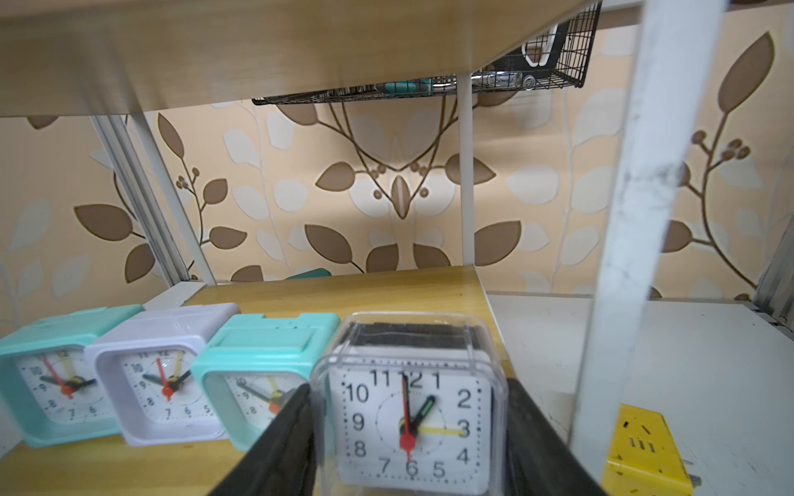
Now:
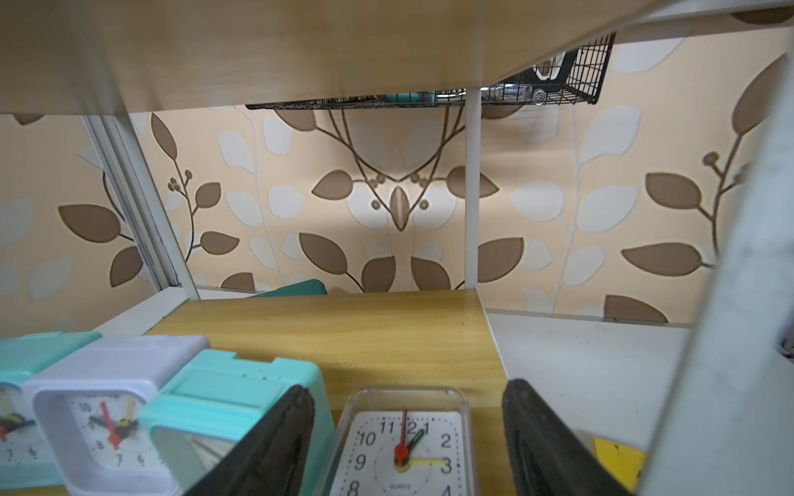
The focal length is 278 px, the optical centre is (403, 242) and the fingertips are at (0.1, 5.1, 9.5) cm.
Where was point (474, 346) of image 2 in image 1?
[472, 312]
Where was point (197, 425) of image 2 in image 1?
[246, 366]
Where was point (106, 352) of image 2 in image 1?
[153, 319]
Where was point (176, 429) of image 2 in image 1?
[227, 371]
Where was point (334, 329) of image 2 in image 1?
[345, 304]
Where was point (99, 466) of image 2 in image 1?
[150, 421]
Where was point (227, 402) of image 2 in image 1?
[269, 346]
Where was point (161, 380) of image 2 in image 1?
[206, 336]
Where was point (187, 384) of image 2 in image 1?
[229, 338]
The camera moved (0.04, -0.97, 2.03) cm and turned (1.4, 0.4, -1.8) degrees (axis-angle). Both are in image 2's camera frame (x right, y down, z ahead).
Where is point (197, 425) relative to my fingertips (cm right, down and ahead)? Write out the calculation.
Same point in image 1: (246, 366)
Lens distortion: small
Without the rotation = (246, 366) rotated by (-1.4, -0.4, 1.8) degrees = (238, 370)
Shift in y = 370 - 425 = -55 px
Pixels from centre = 370 - 242 = 128 px
Depth = (focal length * move down - pixels from centre * move ahead) / shift = (278 * (-0.97) - 128 * 2.03) / (-55) = (-269.66 - 259.84) / (-55) = -529.5 / (-55) = 9.6 cm
Right of the camera ≈ -7.2 cm
Down from the camera ≈ 5.9 cm
Offset = (right, down, depth) - fingertips = (-7.2, 5.9, 9.6) - (0.1, 5.1, 9.5) = (-7.3, 0.8, 0.1) cm
Would closing now pinch that exact spot? no
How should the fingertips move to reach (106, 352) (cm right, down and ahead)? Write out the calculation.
Same point in image 1: (153, 319)
Lens distortion: small
Without the rotation = (153, 319) rotated by (-1.4, -0.4, 1.8) degrees = (145, 319)
Shift in x = 145 - 106 = 39 px
Pixels from centre = 145 - 403 = -258 px
Depth = (focal length * move right - pixels from centre * move ahead) / shift = (278 * 0.04 - (-258) * 2.03) / 39 = (11.12 - (-523.74)) / 39 = 534.86 / 39 = 13.7 cm
Right of the camera ≈ -14.7 cm
Down from the camera ≈ 5.1 cm
Offset = (right, down, depth) - fingertips = (-14.7, 5.1, 13.7) - (0.1, 5.1, 9.5) = (-14.8, 0.0, 4.2) cm
Would closing now pinch that exact spot? no
